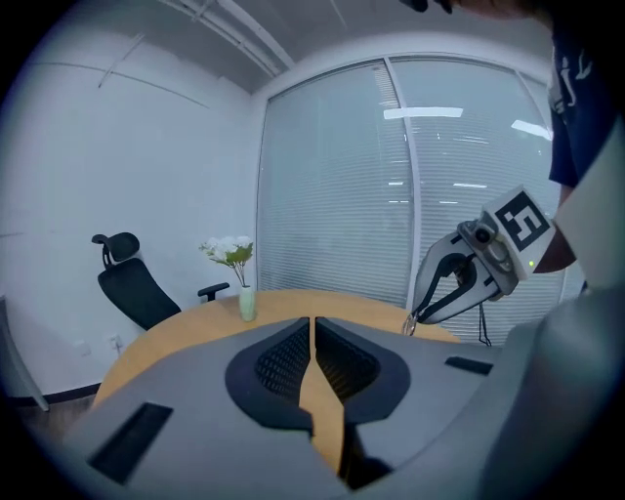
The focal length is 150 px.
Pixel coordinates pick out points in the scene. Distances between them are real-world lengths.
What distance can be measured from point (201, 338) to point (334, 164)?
3.363 ft

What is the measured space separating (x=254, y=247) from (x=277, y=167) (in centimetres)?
65.9

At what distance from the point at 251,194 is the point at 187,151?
0.625 meters

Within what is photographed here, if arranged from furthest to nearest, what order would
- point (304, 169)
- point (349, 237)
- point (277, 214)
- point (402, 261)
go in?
1. point (277, 214)
2. point (304, 169)
3. point (349, 237)
4. point (402, 261)

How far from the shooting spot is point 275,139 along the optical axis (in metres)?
1.023

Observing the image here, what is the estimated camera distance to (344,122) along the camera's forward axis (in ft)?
2.502

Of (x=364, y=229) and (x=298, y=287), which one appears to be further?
(x=298, y=287)

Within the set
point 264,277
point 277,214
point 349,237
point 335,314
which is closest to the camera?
point 335,314

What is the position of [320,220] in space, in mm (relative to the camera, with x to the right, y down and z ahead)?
(59, -166, 887)

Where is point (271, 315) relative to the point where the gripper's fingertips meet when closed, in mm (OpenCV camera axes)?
(-157, 208, 412)

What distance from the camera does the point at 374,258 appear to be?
2.462ft

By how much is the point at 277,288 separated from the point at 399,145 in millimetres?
1227

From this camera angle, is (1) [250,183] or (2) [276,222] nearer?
(2) [276,222]

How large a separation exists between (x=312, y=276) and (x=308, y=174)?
26.44 inches

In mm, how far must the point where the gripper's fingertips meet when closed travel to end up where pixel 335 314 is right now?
495

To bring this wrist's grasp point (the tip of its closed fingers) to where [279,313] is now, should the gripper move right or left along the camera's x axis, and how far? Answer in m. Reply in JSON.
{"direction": "left", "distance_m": 0.130}

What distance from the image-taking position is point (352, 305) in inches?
25.26

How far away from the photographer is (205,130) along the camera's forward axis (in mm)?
845

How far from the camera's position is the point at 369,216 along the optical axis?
75.0 centimetres

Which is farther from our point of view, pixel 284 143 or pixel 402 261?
pixel 284 143

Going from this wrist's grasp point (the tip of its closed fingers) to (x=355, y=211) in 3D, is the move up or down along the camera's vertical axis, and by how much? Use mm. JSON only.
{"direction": "up", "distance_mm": 252}

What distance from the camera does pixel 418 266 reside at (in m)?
0.629

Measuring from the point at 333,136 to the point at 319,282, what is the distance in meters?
0.943

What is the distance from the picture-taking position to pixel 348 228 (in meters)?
0.809

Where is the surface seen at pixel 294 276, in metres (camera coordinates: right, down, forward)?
(-0.116, 0.206, 1.008)

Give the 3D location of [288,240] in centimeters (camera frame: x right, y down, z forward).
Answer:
(-15.7, -4.6, 101.3)

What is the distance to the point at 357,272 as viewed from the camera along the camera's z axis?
2.611 ft
